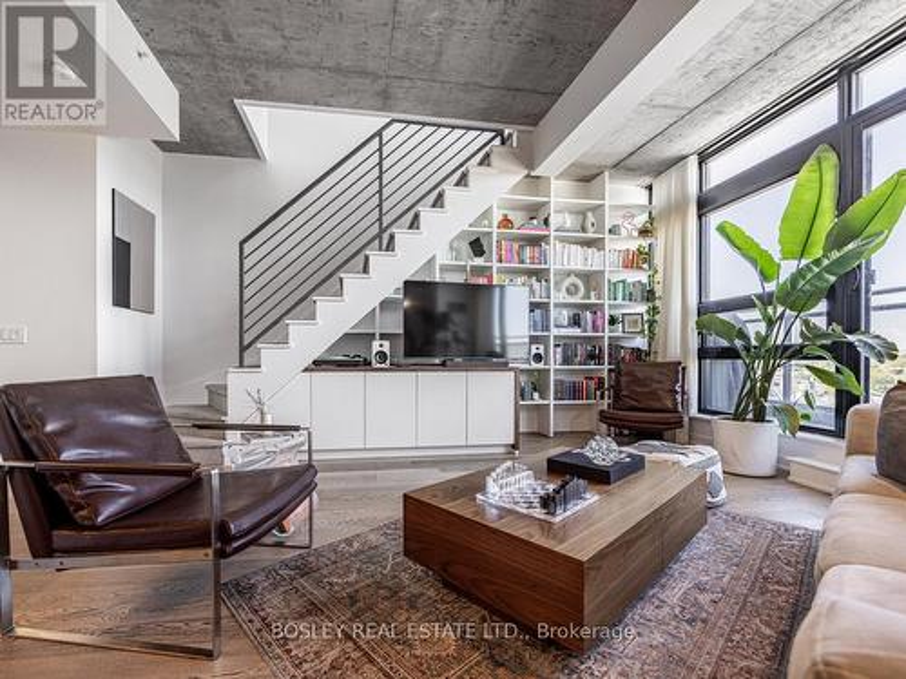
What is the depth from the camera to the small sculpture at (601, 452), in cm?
218.9
